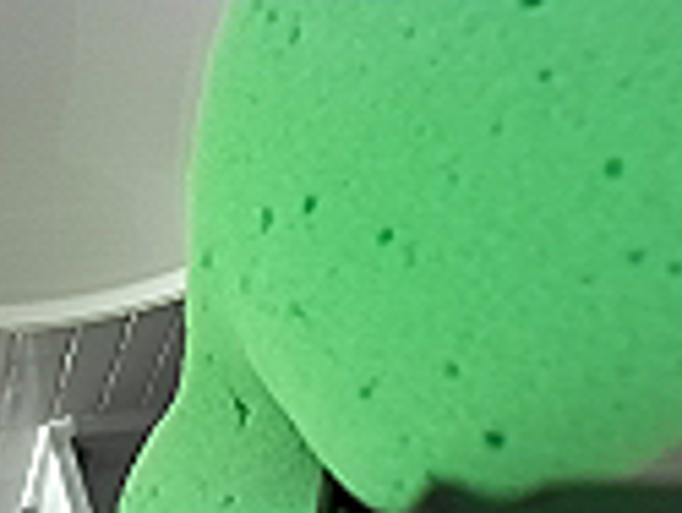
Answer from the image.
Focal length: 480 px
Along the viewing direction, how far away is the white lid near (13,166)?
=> Roughly 27.2 centimeters.
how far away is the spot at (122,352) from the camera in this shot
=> Maybe 79.8 centimeters.
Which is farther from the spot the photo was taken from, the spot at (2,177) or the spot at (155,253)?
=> Looks like the spot at (155,253).
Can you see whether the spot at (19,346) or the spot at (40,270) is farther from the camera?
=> The spot at (19,346), I'd say.
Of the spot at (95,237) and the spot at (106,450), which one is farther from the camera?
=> The spot at (106,450), I'd say.
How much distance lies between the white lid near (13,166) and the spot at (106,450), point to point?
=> Straight line: 73.5 centimeters.
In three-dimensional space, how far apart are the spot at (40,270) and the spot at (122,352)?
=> About 55.8 centimeters apart.
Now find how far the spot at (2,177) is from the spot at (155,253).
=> I get 10.4 centimeters.
